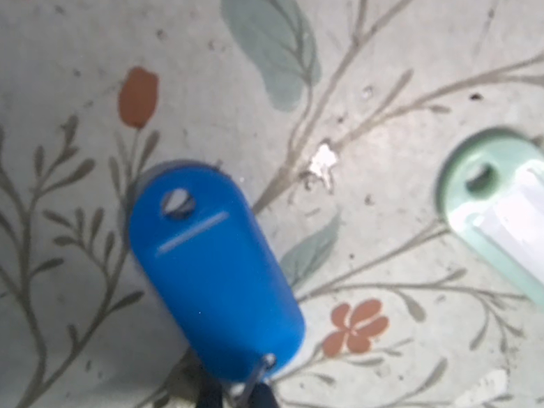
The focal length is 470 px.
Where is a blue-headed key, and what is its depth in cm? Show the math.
Location: (198, 240)
Endpoints: (159, 171), (261, 359)
Size in the image = √((261 − 159)² + (359 − 171)²) = 214 px
True size ≈ 4.1 cm
Depth = focal length × true size / size in the image = 470 × 4.1 / 214 = 9.0 cm
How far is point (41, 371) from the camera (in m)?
0.094
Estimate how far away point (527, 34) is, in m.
0.085
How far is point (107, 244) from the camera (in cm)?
8.6
